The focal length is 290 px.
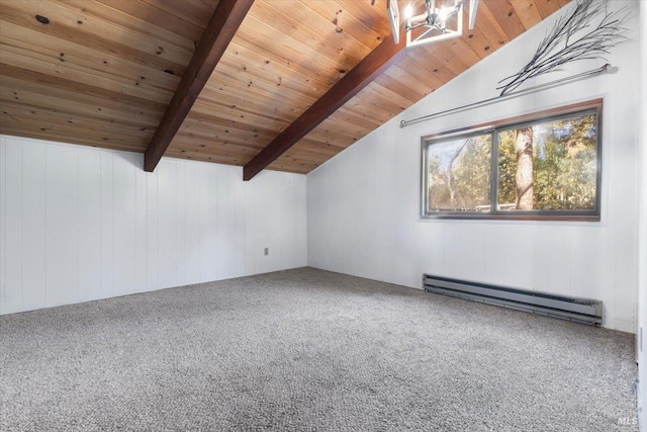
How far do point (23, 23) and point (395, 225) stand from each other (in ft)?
11.9

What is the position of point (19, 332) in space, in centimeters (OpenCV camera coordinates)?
(-235, 90, 227)

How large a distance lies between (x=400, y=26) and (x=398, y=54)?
25 centimetres

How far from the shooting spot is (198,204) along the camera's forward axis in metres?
3.89

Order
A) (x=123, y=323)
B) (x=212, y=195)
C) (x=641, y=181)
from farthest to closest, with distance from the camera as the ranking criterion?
(x=212, y=195) → (x=123, y=323) → (x=641, y=181)

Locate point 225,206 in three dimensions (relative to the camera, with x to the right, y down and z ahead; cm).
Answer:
(-138, -13, 414)

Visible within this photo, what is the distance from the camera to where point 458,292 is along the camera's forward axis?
124 inches

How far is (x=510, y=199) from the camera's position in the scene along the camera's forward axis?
115 inches

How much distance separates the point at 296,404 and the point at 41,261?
2.99 metres

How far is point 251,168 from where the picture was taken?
4.18 m

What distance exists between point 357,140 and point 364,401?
134 inches

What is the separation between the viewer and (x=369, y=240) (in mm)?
4094

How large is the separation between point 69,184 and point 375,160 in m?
3.48

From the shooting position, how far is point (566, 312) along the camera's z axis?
8.15ft

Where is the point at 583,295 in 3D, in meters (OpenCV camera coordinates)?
(2.17, 0.67, 2.45)

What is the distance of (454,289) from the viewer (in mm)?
3182

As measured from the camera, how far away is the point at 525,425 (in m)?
1.28

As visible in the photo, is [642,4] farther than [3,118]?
No

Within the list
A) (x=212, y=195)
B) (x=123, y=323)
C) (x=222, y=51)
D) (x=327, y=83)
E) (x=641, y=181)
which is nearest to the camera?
(x=641, y=181)

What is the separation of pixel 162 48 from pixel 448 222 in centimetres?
312

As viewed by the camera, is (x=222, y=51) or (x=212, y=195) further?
(x=212, y=195)

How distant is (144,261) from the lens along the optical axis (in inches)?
136

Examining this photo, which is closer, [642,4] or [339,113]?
[642,4]
